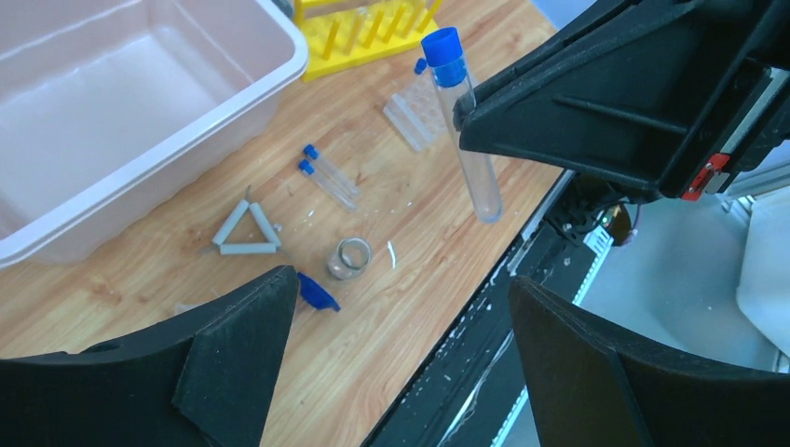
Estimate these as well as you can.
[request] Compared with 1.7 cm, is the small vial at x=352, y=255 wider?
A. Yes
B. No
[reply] A
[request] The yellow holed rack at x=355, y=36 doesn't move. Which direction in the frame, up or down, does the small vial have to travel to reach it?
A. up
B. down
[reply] A
